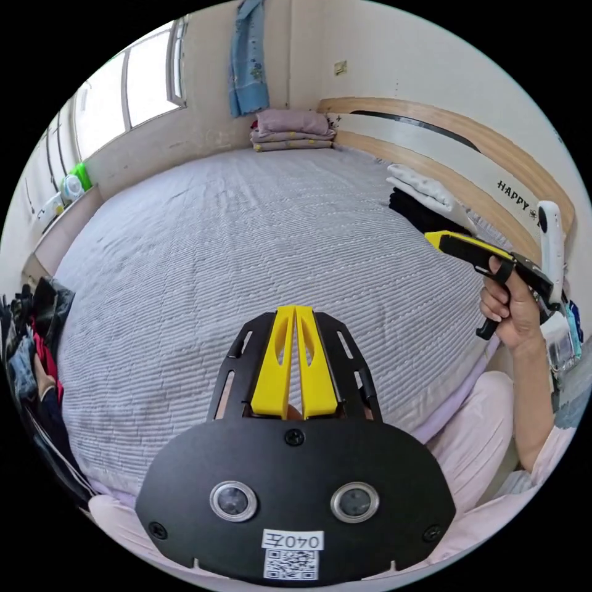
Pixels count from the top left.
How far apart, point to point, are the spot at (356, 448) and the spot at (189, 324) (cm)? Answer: 28.7
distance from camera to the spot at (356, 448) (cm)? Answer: 4.1
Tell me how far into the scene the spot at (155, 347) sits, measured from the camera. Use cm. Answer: 22.3
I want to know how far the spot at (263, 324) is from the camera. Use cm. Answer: 10.1
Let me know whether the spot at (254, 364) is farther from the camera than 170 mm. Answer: no
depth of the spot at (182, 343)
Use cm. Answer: 23.0
